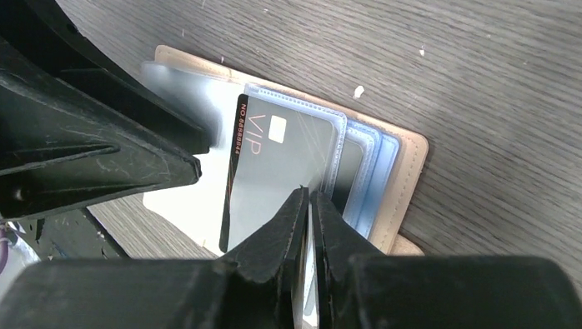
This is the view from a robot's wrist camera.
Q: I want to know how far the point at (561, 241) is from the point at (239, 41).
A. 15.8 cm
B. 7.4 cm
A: A
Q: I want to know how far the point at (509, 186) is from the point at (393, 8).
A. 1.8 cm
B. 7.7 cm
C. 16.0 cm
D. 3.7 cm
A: B
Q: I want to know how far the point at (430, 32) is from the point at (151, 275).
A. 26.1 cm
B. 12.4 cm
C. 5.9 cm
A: B
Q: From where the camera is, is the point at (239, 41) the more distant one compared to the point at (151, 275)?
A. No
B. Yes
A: B
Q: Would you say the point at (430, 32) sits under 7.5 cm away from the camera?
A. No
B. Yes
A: A
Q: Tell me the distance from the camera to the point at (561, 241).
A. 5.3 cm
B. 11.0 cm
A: B
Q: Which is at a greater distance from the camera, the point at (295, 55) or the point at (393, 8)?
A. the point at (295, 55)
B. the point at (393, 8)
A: A
